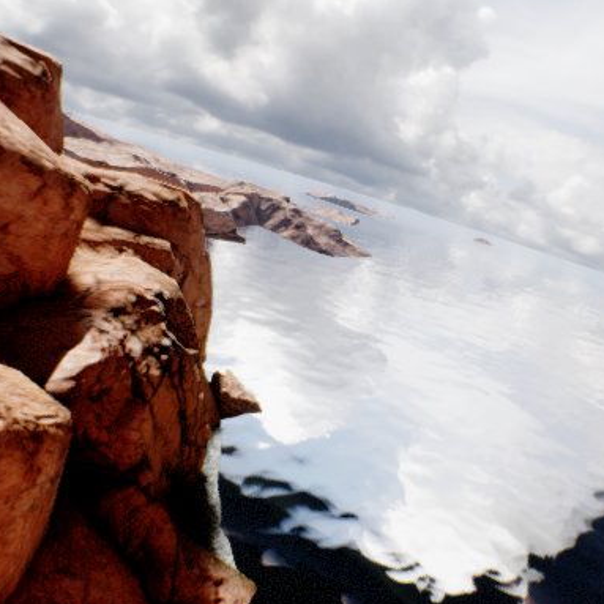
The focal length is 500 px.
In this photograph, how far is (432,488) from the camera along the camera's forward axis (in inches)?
1926

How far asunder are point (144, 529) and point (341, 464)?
23244 mm

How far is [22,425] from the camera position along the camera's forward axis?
846 inches

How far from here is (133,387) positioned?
99.9 feet

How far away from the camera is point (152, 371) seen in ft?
104

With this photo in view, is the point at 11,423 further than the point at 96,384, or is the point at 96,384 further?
the point at 96,384

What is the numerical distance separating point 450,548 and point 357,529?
26.7 ft

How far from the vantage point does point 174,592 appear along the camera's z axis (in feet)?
97.2

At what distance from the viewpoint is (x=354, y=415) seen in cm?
5911

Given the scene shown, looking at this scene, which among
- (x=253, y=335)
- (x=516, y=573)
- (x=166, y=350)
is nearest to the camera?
(x=166, y=350)

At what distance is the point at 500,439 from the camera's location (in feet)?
206

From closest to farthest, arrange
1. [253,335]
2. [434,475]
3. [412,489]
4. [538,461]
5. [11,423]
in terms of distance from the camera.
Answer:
[11,423]
[412,489]
[434,475]
[538,461]
[253,335]

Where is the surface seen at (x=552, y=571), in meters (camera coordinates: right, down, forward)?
(21.53, 23.11, 41.53)

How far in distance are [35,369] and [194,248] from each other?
31984 mm

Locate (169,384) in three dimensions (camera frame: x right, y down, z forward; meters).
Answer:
(-8.31, 5.29, 33.31)

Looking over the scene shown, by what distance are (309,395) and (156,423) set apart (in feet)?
102

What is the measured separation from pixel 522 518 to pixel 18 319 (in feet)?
152

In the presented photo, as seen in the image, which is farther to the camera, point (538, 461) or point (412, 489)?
point (538, 461)

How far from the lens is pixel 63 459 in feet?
78.2

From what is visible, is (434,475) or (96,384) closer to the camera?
(96,384)

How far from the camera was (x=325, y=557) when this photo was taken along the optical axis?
37.3 meters

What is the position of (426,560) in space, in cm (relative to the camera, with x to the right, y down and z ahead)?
(997, 2047, 3929)

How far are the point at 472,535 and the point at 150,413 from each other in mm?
30457
